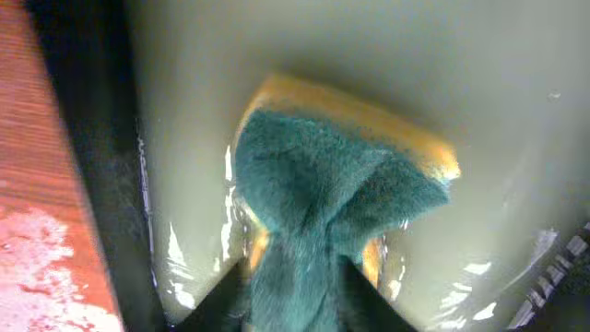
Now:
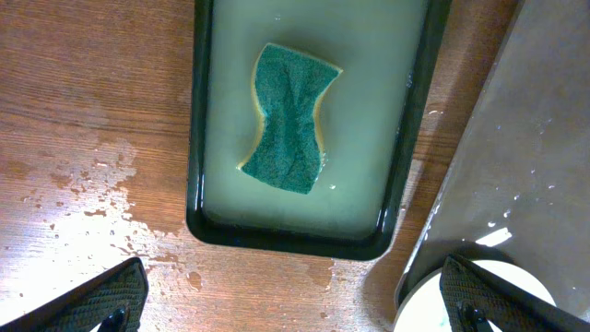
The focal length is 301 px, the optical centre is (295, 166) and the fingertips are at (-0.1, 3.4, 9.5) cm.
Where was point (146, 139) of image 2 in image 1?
[74, 213]
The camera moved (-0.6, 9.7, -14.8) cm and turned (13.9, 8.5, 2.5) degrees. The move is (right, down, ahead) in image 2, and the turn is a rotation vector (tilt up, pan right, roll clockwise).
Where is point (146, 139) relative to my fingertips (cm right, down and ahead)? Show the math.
In image 1: (74, 213)
Lens distortion: small
Without the rotation = (74, 213) rotated by (-13.9, -8.5, -2.5) degrees = (-23, 319)
Parallax in y = 319 - 139 = 180 px
Pixels from centre = 319 - 166 = 153 px
Depth = (focal length · move down - pixels from centre · move ahead) / parallax = (301 · 9.7 - 153 · (-14.8)) / 180 = (2919.7 - (-2264.4)) / 180 = 5184.1 / 180 = 28.8 cm
Right of the camera ≈ -14.5 cm
Down from the camera ≈ -2.6 cm
From the fingertips = (right, down, depth) - fingertips = (-14.5, -2.6, 28.8) - (-0.1, 3.4, 9.5) = (-14.4, -6.0, 19.3) cm
Between the fingers? no
